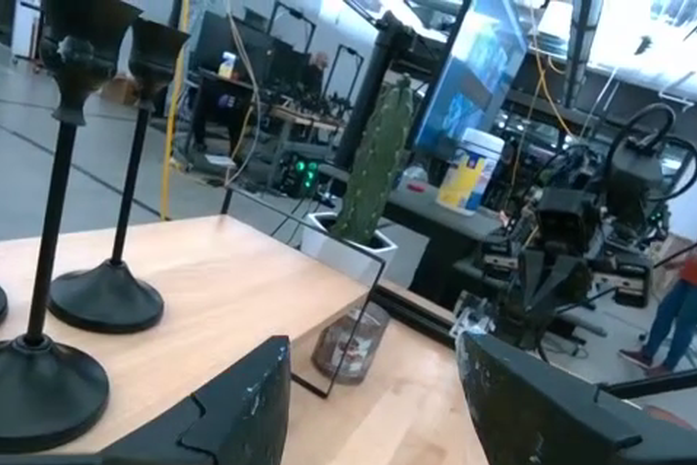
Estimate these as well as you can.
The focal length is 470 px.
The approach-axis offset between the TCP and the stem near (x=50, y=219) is 80 mm.
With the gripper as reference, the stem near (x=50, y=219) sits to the left.
